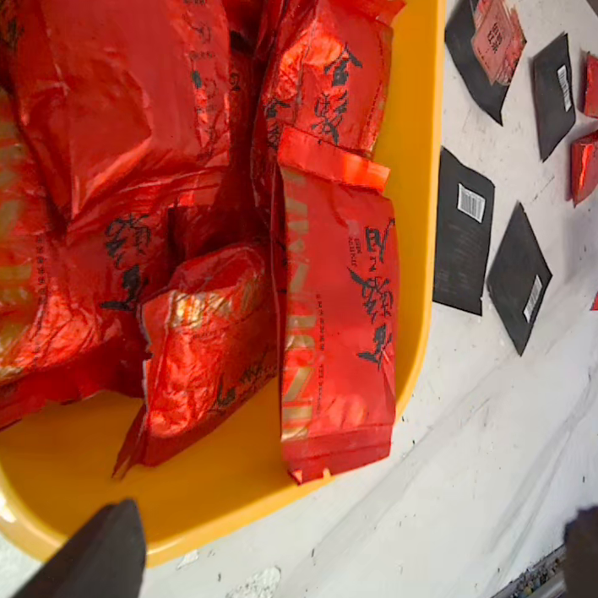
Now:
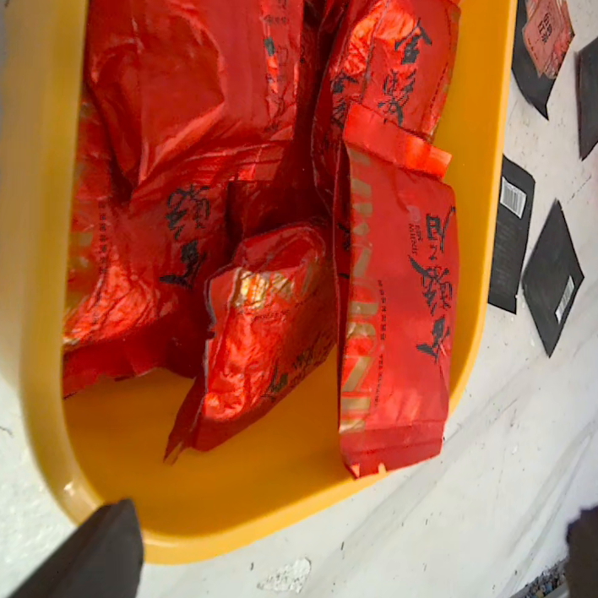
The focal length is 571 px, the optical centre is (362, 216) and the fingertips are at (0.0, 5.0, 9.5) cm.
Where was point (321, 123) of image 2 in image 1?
[259, 147]
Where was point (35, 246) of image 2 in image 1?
out of view
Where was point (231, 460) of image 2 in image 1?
[180, 473]
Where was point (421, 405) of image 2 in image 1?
[365, 410]
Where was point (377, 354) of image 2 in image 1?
[317, 364]
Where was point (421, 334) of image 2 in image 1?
[361, 342]
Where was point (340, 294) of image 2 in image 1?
[280, 309]
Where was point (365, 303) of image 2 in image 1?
[303, 316]
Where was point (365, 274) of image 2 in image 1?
[302, 289]
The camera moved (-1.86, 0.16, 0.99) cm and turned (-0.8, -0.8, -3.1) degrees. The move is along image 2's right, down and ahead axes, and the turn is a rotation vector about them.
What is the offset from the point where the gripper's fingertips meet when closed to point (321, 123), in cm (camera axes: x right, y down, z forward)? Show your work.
Match in image 1: (259, 147)
Lens distortion: small
Corrected for the turn = (259, 147) rotated by (0.8, 0.8, 3.1) degrees = (271, 134)
Disparity in x = 271 - 321 = -50 px
Pixels from centre = 271 - 362 = -91 px
Depth = (focal length * move right - pixels from centre * move ahead) / disparity = (571 * (-1.86) - (-91) * 0.99) / (-50) = (-1062.06 - (-90.09)) / (-50) = -971.97 / (-50) = 19.4 cm
Right of the camera: about -1.4 cm
Down from the camera: about -2.9 cm
Offset = (right, down, depth) - fingertips = (-1.4, -2.9, 19.4) - (0.0, 5.0, 9.5) = (-1.4, -7.9, 9.9) cm
Between the fingers? no
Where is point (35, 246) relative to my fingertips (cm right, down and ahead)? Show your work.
Match in image 1: out of view, so can't triangulate
Depth: about 9.7 cm
Right of the camera = (x - centre x) * depth / focal length = (35 - 362) * 9.7 / 571 = -5.6 cm
Down from the camera = (y - centre y) * depth / focal length = (246 - 216) * 9.7 / 571 = 0.5 cm
Offset = (right, down, depth) - fingertips = (-5.6, 0.5, 9.7) - (0.0, 5.0, 9.5) = (-5.6, -4.5, 0.2) cm
Between the fingers? no
